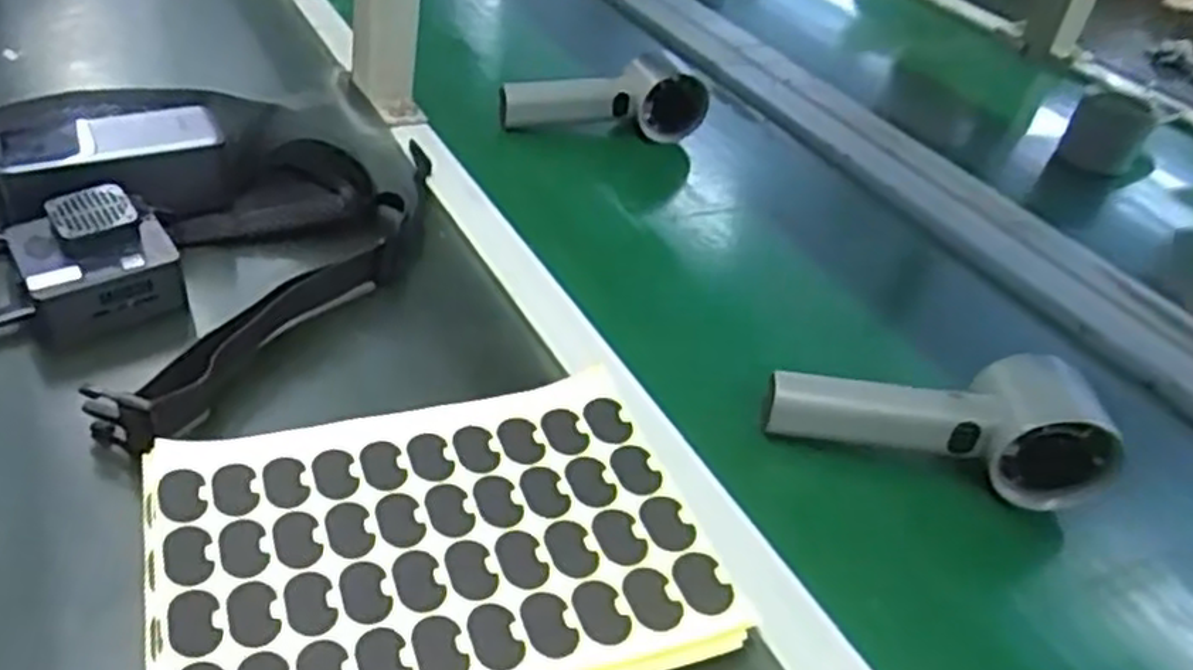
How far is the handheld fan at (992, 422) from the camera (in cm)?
46.6
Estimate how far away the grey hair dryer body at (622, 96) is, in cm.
73.3
